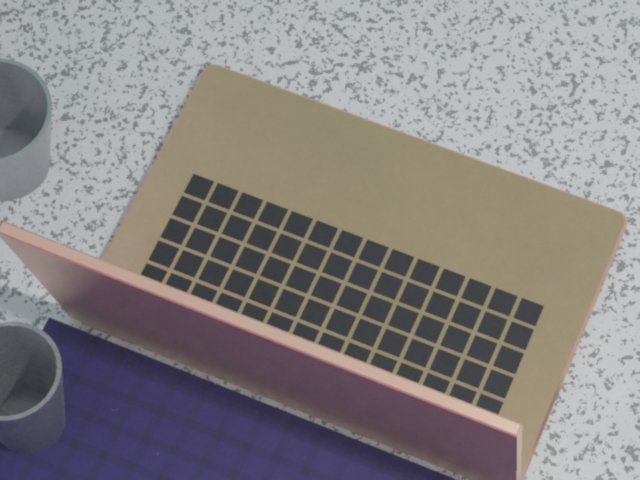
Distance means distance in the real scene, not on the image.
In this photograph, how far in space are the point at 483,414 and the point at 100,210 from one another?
40.1 cm

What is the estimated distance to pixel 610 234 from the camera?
1327 mm

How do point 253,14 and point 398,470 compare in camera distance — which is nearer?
point 398,470

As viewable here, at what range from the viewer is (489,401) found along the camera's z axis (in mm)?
1273

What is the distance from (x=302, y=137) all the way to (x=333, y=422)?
0.710 ft

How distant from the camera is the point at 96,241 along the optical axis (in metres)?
1.35

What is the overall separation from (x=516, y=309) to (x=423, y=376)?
80 millimetres

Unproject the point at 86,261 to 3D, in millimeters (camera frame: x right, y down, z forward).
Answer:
(-135, 12, 1111)

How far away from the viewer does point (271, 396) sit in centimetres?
127.7

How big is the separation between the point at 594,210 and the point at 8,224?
1.409 ft

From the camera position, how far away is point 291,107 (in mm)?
1378

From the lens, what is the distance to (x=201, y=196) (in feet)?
4.42

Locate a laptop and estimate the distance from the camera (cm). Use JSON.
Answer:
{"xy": [348, 274], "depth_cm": 131.8}

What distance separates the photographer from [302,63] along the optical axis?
1408mm

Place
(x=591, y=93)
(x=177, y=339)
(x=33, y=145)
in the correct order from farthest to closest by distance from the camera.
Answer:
(x=591, y=93)
(x=33, y=145)
(x=177, y=339)

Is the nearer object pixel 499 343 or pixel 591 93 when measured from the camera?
pixel 499 343

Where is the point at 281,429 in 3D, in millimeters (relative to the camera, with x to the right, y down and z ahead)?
(-26, 126, 1281)

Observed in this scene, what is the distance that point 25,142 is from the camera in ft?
4.53
